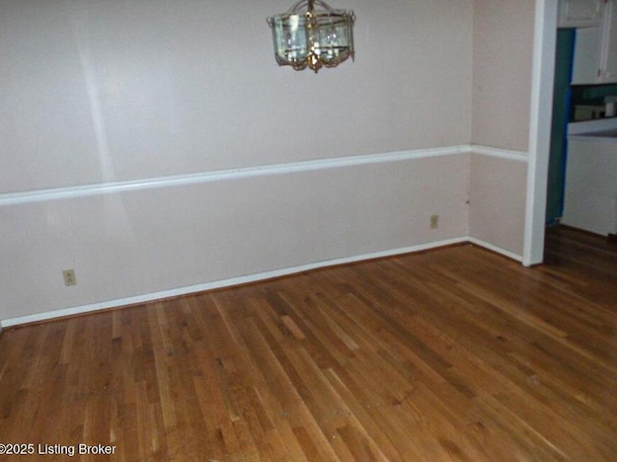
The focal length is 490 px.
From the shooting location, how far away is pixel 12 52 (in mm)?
3022

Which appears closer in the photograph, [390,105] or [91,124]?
[91,124]

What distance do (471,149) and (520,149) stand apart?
1.88 ft

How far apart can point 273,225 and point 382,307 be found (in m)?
1.09

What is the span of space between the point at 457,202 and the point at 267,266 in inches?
70.8

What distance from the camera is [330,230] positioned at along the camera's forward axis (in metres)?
4.03

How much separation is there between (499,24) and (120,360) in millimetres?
3556

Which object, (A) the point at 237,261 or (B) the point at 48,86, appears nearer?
(B) the point at 48,86

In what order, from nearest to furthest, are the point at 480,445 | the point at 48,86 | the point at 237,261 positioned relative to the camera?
the point at 480,445, the point at 48,86, the point at 237,261

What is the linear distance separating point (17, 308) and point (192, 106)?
183cm

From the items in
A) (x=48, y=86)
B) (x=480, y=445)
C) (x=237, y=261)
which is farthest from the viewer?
(x=237, y=261)

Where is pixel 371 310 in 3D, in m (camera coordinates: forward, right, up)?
(3.28, 0.42, -0.53)

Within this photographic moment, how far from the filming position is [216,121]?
3536 mm

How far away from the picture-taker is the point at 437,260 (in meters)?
4.12

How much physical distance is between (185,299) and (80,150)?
1.26m

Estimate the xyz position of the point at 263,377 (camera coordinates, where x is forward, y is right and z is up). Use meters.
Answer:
(2.59, -0.24, -0.77)

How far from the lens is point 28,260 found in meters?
3.31

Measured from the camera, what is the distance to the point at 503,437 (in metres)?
2.03

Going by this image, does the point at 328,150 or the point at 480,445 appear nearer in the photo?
the point at 480,445

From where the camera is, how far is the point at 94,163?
131 inches

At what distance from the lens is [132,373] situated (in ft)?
8.89

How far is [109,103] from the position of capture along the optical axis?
3.28 metres

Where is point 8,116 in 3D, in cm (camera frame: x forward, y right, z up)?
(309, -188, 71)
